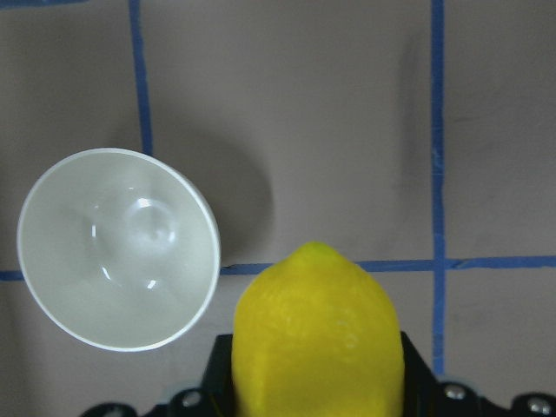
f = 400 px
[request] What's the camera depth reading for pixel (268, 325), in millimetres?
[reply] 136
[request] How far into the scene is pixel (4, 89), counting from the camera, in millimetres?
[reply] 350
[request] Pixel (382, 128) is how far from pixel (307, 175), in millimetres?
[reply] 72
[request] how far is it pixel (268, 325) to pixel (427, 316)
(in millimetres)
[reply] 256
